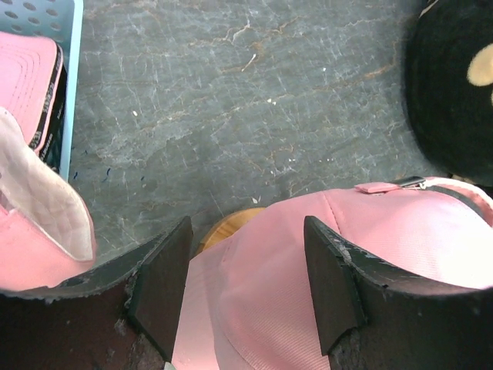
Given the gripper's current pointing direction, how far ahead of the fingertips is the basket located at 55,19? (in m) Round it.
About 0.18 metres, forward only.
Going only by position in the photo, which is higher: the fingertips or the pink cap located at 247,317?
In the photo, the fingertips appear higher than the pink cap located at 247,317.
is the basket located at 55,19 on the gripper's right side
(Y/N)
N.
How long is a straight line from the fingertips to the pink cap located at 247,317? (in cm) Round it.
It measures 5 centimetres.
